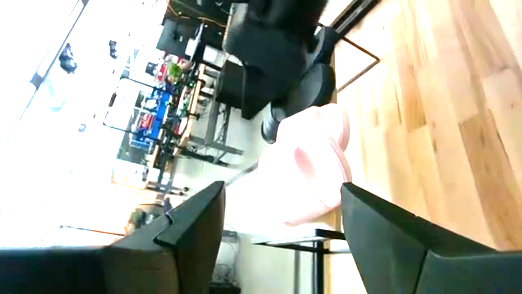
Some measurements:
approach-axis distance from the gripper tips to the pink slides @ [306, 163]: 25.1 centimeters.
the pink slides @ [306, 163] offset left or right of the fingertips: Right 5.1 centimeters.
